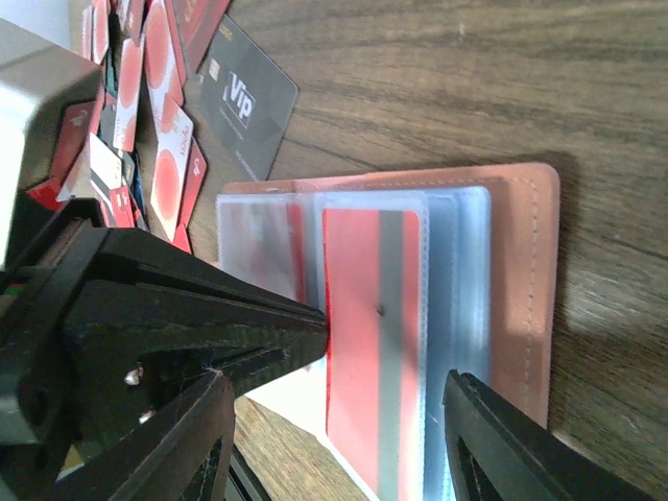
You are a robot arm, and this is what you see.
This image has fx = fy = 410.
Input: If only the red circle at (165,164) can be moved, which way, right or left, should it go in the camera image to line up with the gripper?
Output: right
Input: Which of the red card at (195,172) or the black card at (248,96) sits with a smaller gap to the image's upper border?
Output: the black card
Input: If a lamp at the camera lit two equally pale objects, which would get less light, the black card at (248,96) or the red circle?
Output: the red circle
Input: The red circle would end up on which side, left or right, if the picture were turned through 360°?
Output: left
